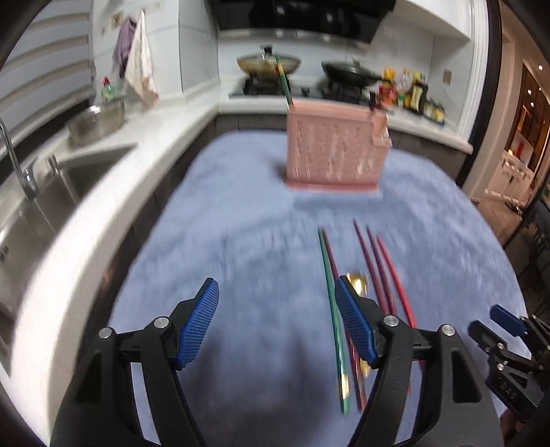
### Kindly provide the distance between the point at <260, 46> and the point at <161, 169>. Give it in mm. Reply in plain English.
The vector from the point at <260, 46> to the point at <161, 169> has a length of 1120 mm.

### the depth at the point at <310, 375>, in mm? Reply in plain English.
The point at <310, 375> has a depth from the camera of 161 mm.

### the depth at the point at <260, 46>, in mm? Reply in plain English.
The z-distance from the camera to the point at <260, 46> is 941 mm.

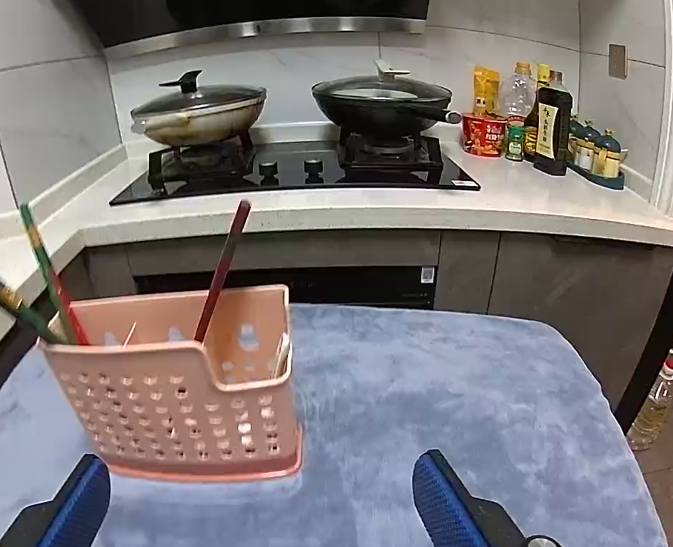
### Kindly provide the distance between the point at <336, 50> and the point at <243, 389>. Give it in mm. Reply in plain English.
The vector from the point at <336, 50> to the point at <243, 389> has a length of 1130 mm.

### the depth at the point at <20, 157>, in mm? Reply in plain English.
The point at <20, 157> has a depth from the camera of 719 mm.

### the depth at the point at <243, 389>, in mm? Reply in plain English.
The z-distance from the camera to the point at <243, 389> is 284 mm.

